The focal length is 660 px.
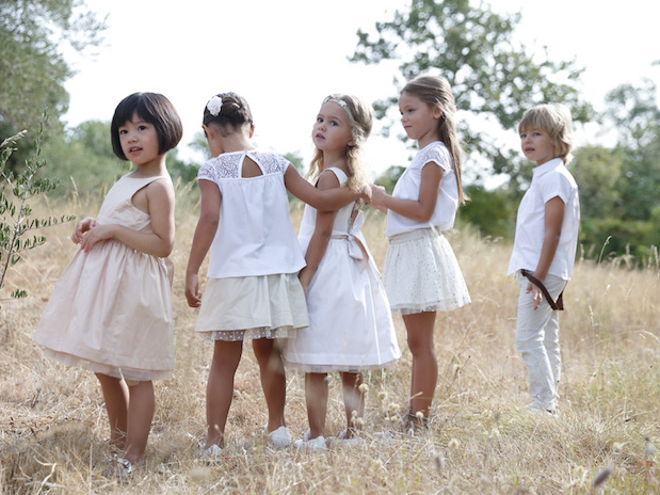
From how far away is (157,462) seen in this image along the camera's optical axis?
2.96 meters

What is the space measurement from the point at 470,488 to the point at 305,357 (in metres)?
1.00

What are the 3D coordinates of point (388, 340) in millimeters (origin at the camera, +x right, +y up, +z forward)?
(289, -460, 3239)

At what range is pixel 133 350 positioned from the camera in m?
2.90

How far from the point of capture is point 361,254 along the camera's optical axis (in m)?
3.21

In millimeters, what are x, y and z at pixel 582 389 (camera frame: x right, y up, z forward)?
(1580, -890, 4082)

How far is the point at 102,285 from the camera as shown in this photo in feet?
9.53

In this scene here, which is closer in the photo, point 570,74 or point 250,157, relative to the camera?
point 250,157

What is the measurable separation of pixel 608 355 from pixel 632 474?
1.71 m

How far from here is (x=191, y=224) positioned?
6.97 m

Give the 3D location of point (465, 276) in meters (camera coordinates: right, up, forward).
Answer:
(1.34, -0.29, 6.48)

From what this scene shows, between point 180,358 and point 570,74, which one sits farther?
point 570,74

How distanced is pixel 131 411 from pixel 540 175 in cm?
250

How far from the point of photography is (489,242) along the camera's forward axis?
8.60 metres

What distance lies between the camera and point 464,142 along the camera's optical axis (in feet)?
11.9

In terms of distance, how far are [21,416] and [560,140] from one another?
3.44m

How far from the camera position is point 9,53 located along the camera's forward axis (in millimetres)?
8878

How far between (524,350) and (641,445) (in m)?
0.85

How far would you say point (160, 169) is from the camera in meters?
3.07

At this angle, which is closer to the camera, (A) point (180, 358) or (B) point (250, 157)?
(B) point (250, 157)

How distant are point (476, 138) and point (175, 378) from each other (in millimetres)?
14340

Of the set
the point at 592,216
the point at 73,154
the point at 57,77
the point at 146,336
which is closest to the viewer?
the point at 146,336

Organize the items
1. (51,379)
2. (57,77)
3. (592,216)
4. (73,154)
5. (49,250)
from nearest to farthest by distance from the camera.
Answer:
(51,379), (49,250), (57,77), (73,154), (592,216)
